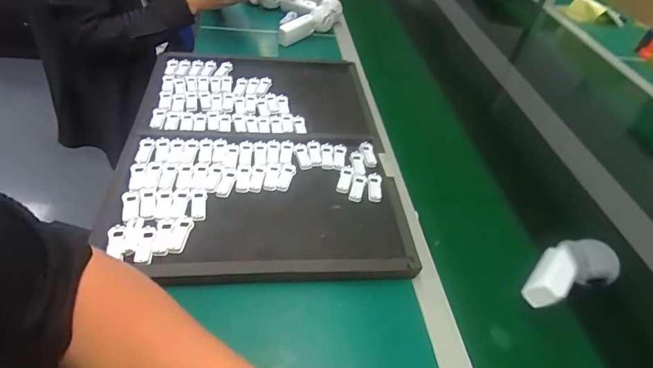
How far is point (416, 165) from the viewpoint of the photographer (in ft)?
4.152

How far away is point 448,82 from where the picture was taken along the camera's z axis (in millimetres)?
1146

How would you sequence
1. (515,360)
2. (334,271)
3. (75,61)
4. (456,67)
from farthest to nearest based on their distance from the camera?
(456,67) → (75,61) → (515,360) → (334,271)

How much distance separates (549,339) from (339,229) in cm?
33.5

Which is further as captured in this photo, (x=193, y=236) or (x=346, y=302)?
(x=346, y=302)

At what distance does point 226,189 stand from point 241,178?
0.109ft

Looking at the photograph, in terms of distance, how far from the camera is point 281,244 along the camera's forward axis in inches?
21.61

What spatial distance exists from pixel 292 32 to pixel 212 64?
9.83 inches

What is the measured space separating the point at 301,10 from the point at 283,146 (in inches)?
21.90

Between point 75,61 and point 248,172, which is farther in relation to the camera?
point 75,61

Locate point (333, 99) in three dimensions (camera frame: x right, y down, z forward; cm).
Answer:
(1.3, -16.8, 78.3)

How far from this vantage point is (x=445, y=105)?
1.183 meters

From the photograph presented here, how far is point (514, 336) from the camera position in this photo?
57.4 cm

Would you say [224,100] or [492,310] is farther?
[224,100]

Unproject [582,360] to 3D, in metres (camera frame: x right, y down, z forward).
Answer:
(0.351, 0.242, 0.543)

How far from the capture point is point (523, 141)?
1.124 m

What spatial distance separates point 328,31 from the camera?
1.043 meters

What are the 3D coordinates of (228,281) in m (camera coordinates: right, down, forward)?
(-0.124, 0.123, 0.500)

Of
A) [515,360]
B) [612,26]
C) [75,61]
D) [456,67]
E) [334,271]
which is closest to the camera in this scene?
[334,271]

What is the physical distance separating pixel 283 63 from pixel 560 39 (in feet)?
3.953

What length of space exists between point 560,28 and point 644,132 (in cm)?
52.0

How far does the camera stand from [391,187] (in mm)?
643

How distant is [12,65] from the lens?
6.883 ft
